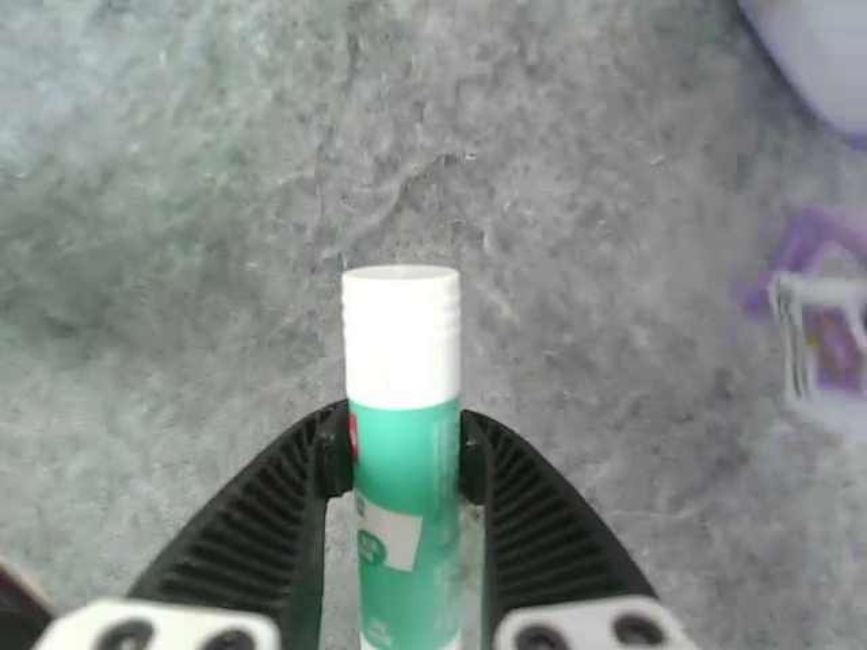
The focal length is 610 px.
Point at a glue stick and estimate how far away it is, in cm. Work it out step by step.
Pixel: (400, 340)
Endpoints: (356, 457), (457, 457)
Apparent size = 457 - 356 = 101 px
Actual size: about 2.0 cm
Distance = focal length * actual size / apparent size = 610 * 2.0 / 101 = 12.1 cm
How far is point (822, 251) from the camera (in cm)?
19.6
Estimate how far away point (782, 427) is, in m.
0.206
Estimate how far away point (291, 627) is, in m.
0.077
